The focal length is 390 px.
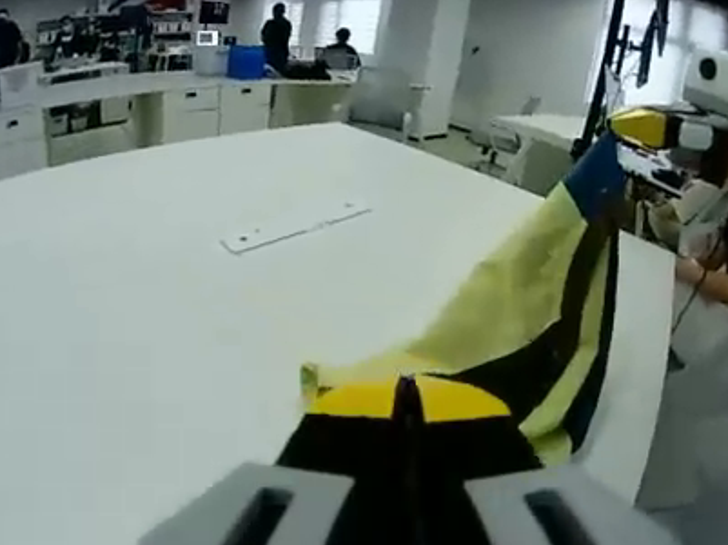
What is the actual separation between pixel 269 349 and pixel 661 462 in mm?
432

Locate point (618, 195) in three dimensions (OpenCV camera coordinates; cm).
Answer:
(19.6, -5.4, 24.4)

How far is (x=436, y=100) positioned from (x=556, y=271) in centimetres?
462.2

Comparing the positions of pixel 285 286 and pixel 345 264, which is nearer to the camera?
pixel 285 286

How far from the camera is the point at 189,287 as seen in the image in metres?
0.454

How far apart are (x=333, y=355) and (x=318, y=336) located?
31 millimetres

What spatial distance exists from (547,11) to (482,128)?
6.473ft

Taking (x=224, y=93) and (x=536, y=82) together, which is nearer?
(x=224, y=93)

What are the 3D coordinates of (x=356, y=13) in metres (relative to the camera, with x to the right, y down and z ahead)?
(-0.207, -4.017, 5.019)

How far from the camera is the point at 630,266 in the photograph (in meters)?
0.626

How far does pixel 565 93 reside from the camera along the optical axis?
13.306 feet

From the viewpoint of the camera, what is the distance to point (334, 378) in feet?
1.123

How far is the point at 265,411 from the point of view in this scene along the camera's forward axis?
32.4 cm

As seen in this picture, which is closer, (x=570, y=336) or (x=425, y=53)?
(x=570, y=336)

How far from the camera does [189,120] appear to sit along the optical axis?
207.8cm

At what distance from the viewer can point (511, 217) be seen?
0.760m

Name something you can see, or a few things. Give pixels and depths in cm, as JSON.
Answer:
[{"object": "yellow garment", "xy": [534, 306], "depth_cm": 29.0}, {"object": "flat white strip", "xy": [291, 226], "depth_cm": 62.3}]

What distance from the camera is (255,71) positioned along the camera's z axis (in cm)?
237.2
